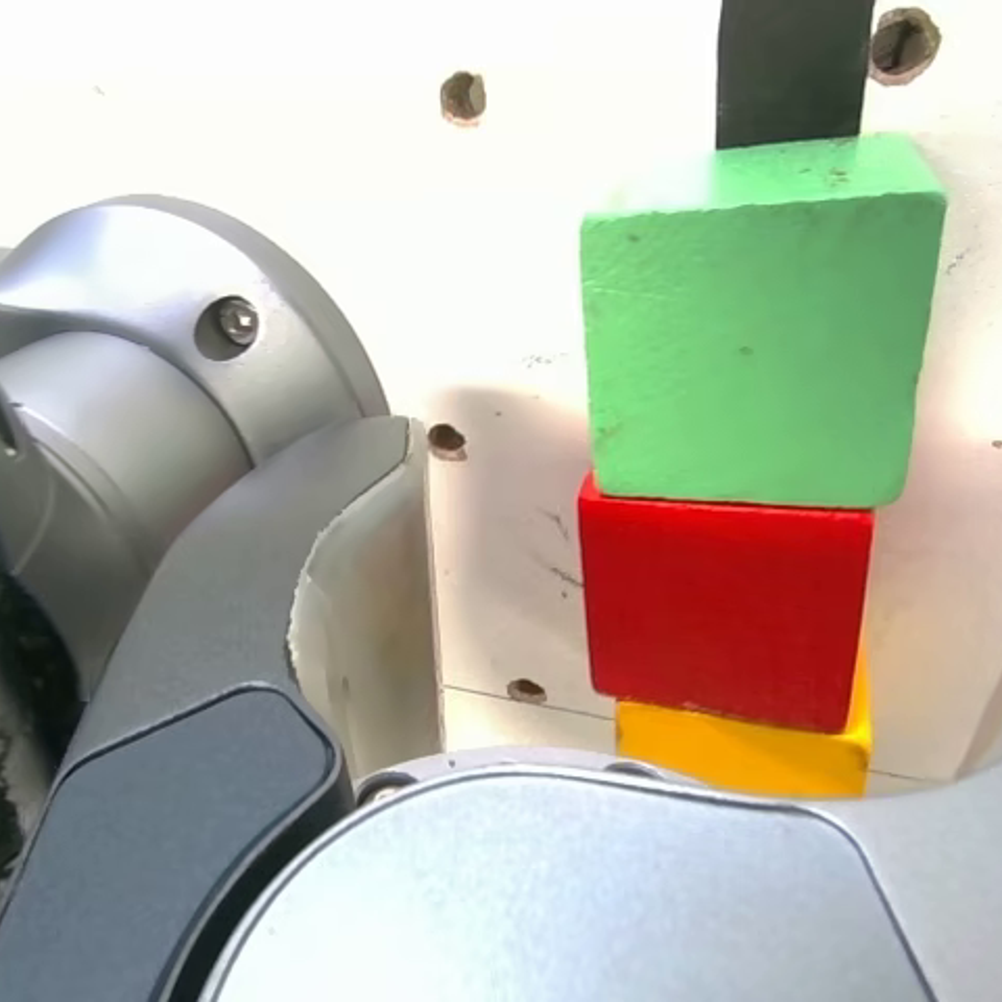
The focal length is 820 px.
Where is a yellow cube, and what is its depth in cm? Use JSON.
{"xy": [737, 756], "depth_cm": 13.5}
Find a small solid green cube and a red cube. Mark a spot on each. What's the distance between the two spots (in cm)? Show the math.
Small solid green cube: pixel (760, 276), depth ~ 9.7 cm
Red cube: pixel (723, 606), depth ~ 12.1 cm
Gap across the image ~ 4.3 cm
Depth gap = 12.1 - 9.7 = 2.4 cm
Distance = sqrt(gap across the image**2 + depth gap**2) = sqrt(4.3**2 + 2.4**2) = 4.9 cm
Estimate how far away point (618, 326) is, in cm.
10.6
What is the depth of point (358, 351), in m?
0.17
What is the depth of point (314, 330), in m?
0.16
